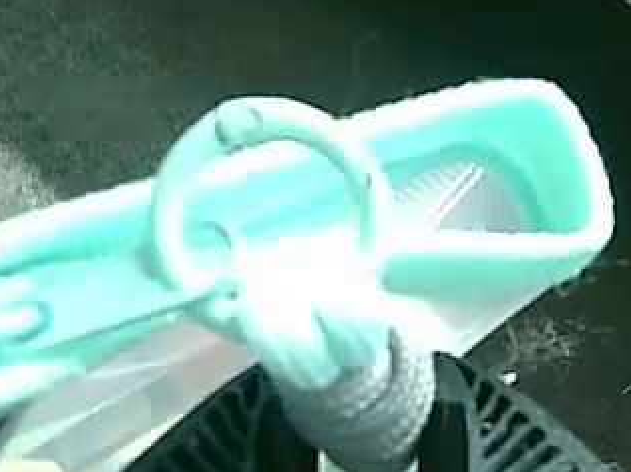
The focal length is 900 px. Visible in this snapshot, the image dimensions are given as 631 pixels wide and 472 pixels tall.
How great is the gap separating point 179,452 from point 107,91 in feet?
0.869

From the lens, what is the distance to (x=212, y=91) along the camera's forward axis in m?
0.360

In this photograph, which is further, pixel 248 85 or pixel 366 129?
pixel 248 85

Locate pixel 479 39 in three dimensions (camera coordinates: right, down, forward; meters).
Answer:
(0.072, -0.087, 0.394)

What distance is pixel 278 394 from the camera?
0.114 meters

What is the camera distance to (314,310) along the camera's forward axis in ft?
0.325

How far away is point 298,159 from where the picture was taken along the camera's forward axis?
109 millimetres

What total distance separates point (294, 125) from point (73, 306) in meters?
0.035

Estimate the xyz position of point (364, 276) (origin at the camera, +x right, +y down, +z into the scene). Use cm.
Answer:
(0.6, 0.5, 10.3)

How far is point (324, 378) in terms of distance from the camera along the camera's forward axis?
101 millimetres

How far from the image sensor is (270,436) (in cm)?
11.3

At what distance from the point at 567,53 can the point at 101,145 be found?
20.4cm

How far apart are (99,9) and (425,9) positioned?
0.135 meters

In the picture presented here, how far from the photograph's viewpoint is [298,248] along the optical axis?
109mm

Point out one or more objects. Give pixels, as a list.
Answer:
- green ring (266, 209)
- grey cord knot (368, 400)

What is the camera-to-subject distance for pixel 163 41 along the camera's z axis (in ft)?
1.202

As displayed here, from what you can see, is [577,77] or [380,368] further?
[577,77]
